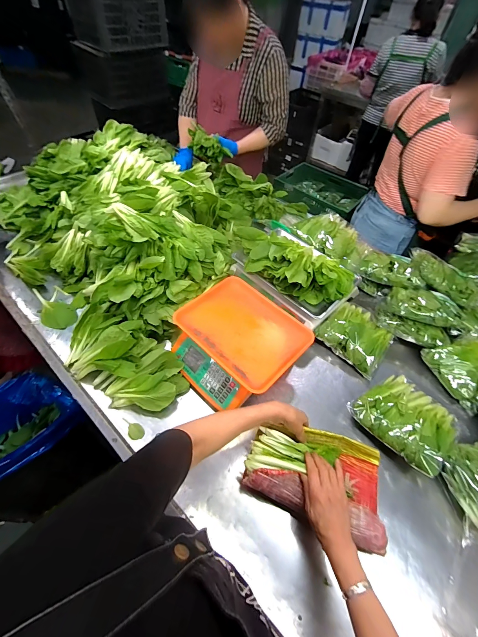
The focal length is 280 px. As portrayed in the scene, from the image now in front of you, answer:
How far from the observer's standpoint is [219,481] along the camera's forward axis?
1.974 ft

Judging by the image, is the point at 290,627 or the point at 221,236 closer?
the point at 290,627

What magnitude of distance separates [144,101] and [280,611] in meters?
2.543

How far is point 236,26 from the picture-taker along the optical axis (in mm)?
1099

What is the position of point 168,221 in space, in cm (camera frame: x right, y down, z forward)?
(-20.6, -28.6, 83.2)

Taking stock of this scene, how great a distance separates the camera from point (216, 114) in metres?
1.218

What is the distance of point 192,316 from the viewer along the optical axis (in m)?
0.708

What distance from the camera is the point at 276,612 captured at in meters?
0.476

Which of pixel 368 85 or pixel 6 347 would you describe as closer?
pixel 6 347

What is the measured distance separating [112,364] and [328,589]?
1.989 ft

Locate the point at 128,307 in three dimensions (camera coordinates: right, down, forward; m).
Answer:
(-0.290, -0.029, 0.748)

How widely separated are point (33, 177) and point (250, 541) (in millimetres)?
1363

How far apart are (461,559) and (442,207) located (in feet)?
3.163

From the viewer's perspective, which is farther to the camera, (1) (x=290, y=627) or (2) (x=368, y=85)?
(2) (x=368, y=85)

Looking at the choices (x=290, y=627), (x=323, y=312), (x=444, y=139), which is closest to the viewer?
(x=290, y=627)

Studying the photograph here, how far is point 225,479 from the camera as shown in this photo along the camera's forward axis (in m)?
0.604

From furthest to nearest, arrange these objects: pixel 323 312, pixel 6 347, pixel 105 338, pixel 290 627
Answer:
pixel 6 347 > pixel 323 312 > pixel 105 338 > pixel 290 627

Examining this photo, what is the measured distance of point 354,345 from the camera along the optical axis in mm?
764

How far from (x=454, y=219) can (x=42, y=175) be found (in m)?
1.514

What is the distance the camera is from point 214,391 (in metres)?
0.677

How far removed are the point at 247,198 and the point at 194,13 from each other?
70.4cm

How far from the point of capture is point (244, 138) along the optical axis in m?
1.218

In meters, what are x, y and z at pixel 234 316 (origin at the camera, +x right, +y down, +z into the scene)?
(-0.012, -0.004, 0.733)
